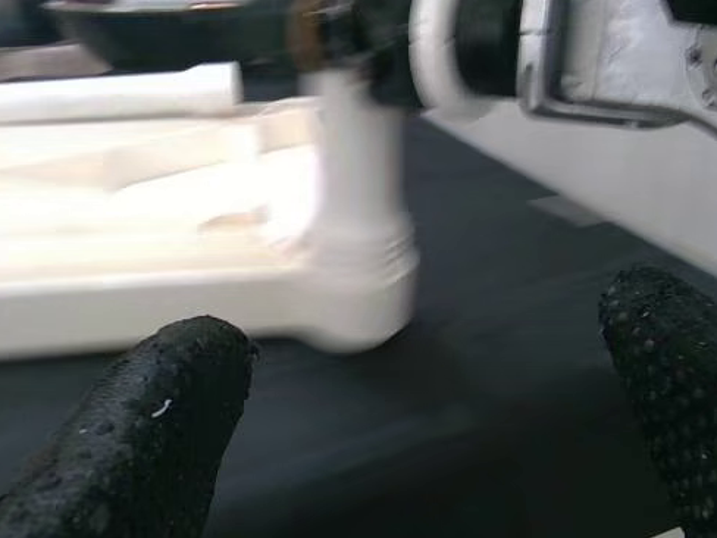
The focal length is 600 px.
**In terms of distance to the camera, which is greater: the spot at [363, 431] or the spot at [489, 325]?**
spot at [489, 325]

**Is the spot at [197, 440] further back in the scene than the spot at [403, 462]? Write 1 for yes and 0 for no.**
0

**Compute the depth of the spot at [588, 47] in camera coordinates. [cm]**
18.4

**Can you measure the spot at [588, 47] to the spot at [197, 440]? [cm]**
16.7

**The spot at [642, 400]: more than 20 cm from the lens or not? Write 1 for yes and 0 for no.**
0

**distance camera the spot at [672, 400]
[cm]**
7.6

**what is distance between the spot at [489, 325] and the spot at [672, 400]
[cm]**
23.5

